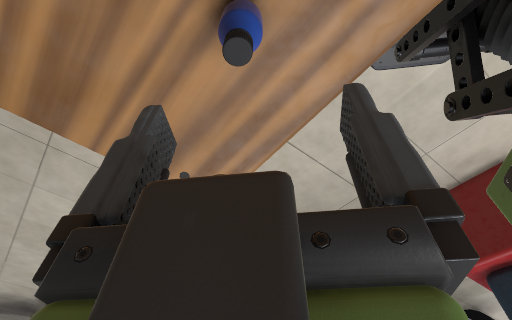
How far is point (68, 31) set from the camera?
287 mm

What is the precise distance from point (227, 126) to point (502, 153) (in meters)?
1.753

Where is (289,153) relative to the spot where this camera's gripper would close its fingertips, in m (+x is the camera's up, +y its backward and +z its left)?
(0.011, -1.354, -0.180)

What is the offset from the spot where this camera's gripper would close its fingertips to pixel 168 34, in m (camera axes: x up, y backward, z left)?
(0.104, -0.131, 0.087)

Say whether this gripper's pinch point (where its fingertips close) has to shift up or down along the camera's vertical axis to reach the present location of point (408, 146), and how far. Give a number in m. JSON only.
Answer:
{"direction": "down", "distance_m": 0.019}

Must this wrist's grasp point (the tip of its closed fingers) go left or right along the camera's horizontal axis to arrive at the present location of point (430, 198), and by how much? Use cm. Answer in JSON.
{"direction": "right", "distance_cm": 5.3}

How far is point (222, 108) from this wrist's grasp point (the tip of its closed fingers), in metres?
0.197

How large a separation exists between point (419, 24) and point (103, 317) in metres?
0.745

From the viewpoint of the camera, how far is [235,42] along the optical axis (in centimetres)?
21.4

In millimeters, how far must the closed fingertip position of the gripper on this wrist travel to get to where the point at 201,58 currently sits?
180

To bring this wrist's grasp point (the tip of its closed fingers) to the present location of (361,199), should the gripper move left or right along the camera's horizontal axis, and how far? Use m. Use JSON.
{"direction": "right", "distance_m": 0.045}

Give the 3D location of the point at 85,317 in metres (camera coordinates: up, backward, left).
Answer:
(-0.034, -0.061, 0.037)

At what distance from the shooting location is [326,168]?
1581 millimetres

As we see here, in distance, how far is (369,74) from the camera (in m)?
1.209

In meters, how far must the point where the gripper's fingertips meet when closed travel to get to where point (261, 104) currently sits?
0.190

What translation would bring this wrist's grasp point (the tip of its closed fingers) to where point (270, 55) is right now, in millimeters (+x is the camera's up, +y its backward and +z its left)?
(87, -145, -17)

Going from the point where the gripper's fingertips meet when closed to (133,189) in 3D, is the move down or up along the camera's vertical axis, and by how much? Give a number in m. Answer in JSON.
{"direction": "down", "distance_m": 0.036}

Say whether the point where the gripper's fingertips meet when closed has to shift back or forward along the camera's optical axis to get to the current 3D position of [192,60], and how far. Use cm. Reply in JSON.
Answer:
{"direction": "forward", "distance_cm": 14.9}

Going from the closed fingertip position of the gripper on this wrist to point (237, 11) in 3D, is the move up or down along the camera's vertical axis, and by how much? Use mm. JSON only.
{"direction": "up", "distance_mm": 100}

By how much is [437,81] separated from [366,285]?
1442mm
